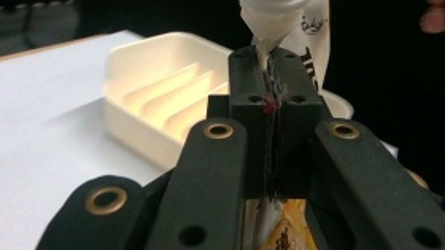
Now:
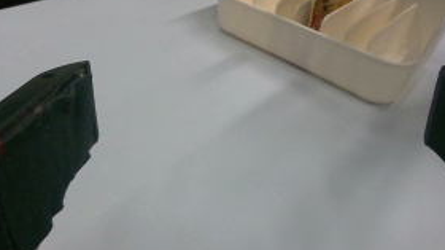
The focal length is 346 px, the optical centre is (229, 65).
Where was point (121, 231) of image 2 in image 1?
out of view
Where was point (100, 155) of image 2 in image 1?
out of view
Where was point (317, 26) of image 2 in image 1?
hidden
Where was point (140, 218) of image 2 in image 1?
out of view
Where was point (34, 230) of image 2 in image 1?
on the gripper
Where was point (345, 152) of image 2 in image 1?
out of view
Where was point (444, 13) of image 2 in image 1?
hidden
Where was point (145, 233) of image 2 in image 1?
out of view
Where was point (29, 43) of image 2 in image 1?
out of view
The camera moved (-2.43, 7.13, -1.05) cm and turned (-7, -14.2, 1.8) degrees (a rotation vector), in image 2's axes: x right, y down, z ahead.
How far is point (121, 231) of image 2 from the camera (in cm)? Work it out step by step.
In image 1: out of view, so can't triangulate
Depth by eye ≈ 19.3 cm
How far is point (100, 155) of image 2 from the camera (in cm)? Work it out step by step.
In image 1: out of view, so can't triangulate
Depth by eye ≈ 23.8 cm
